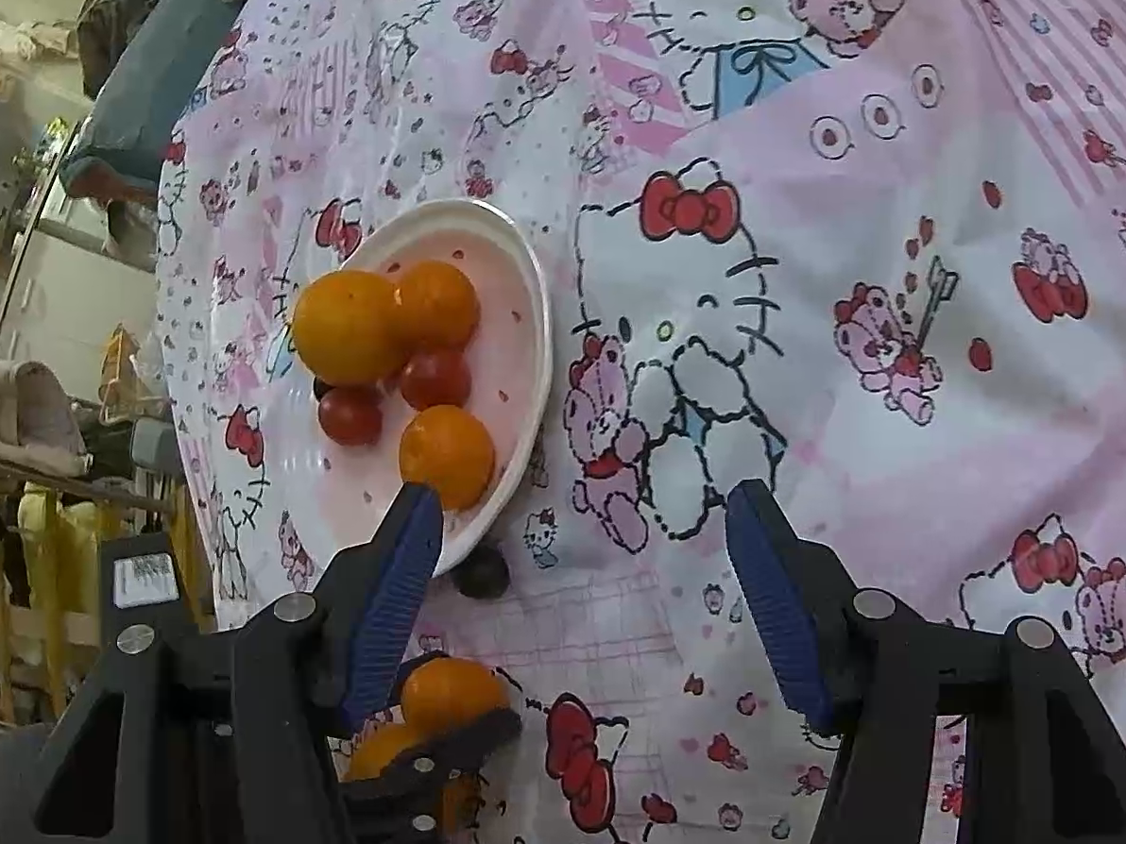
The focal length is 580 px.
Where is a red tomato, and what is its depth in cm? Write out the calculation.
Location: (435, 379)
Edge pixels: (401, 382), (470, 375)
Size in the image = sqrt((470 - 401)^2 + (382 - 375)^2) = 69 px
Real size ≈ 3.3 cm
Distance = focal length * real size / size in the image = 580 * 3.3 / 69 = 27.7 cm
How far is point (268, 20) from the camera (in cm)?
49.3
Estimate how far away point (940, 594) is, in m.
0.132
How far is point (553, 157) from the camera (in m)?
0.276
